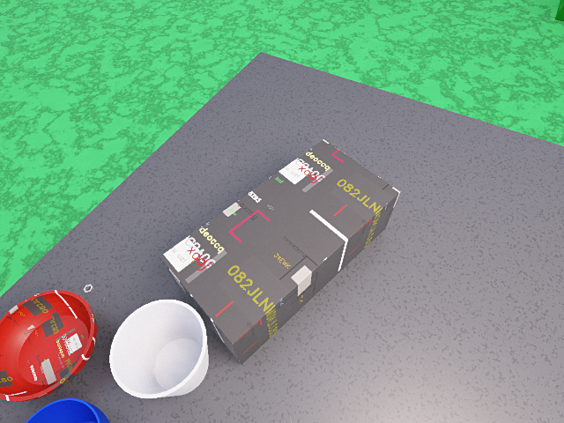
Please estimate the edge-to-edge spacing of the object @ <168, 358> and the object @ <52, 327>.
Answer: 4.8 centimetres.
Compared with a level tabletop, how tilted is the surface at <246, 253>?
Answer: 0°.
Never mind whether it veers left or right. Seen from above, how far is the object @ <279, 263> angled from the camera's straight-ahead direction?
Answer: 48°.
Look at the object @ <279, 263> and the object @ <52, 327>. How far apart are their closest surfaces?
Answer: 8.7 centimetres.
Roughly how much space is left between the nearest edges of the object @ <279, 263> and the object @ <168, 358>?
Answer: 0.5 centimetres.
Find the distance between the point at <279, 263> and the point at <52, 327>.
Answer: 27.0 centimetres.
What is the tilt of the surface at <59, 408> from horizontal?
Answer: 85°.
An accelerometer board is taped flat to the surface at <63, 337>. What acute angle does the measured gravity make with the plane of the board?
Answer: 90°.
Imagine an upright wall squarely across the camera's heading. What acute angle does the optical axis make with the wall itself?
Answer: 35°.
